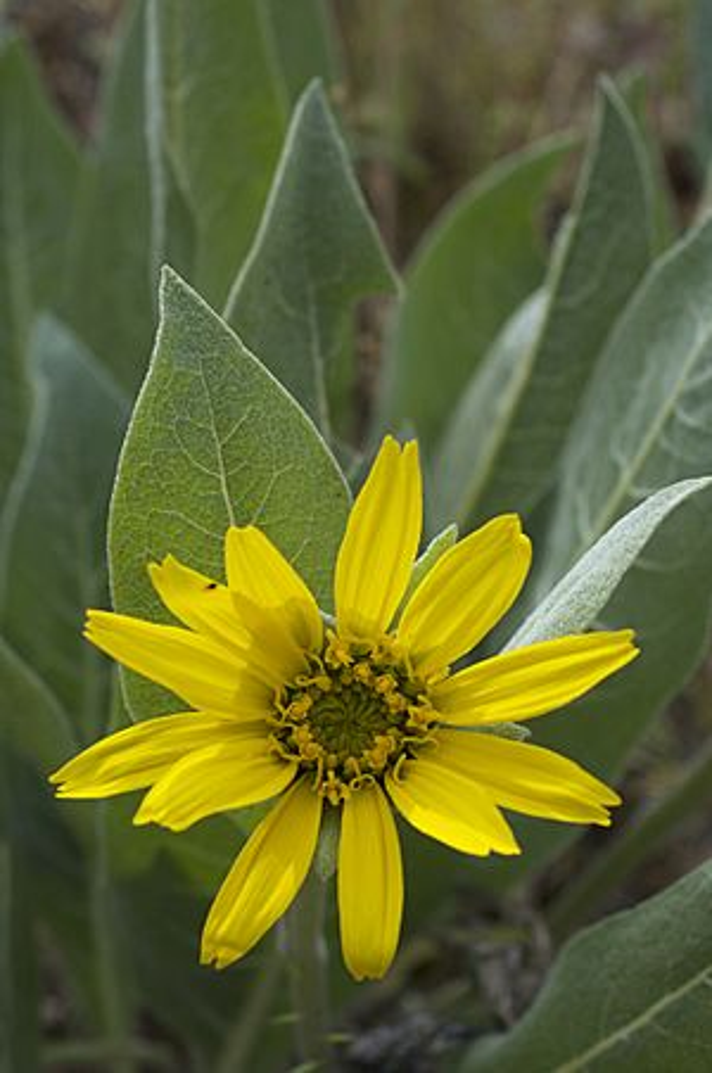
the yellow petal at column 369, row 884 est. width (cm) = 0.9
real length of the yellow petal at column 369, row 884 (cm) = 2.7
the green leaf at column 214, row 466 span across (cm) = 3.3
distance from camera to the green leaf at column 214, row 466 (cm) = 40.4
